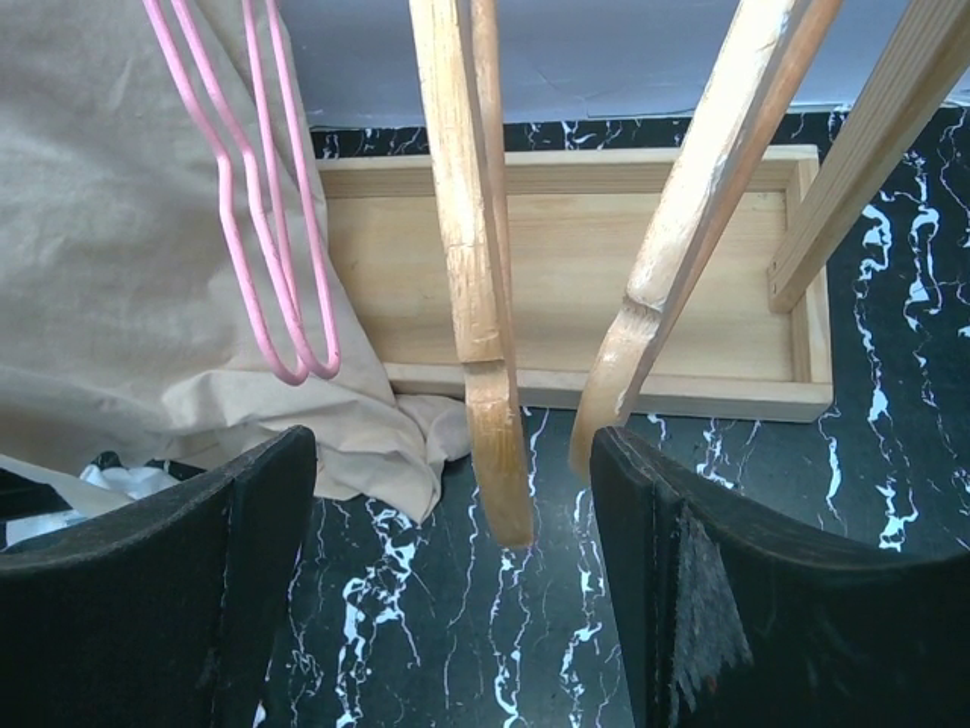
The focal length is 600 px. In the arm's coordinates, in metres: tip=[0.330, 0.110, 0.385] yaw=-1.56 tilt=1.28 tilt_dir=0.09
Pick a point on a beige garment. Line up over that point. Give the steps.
Beige garment: at (129, 355)
Going straight down, the gripper lands at: (466, 450)
Gap right in the image ≈ -0.277 m
Gap up in the image ≈ 0.122 m
Image right, in the arm's axes = (cos(yaw), sin(yaw)) = (cos(-1.56), sin(-1.56)) = (0.011, -1.000)
Image up, in the arm's axes = (-sin(yaw), cos(yaw)) = (1.000, 0.011)
Move = gap right × image right + gap up × image up = -0.277 × (0.011, -1.000) + 0.122 × (1.000, 0.011) = (0.119, 0.278) m
New position = tip + move = (0.330, 0.110) + (0.119, 0.278) = (0.449, 0.388) m
Length of the move = √(0.119² + 0.278²) = 0.302 m
Lined up to begin with (within 0.02 m)? 0.302 ≥ 0.02, so no
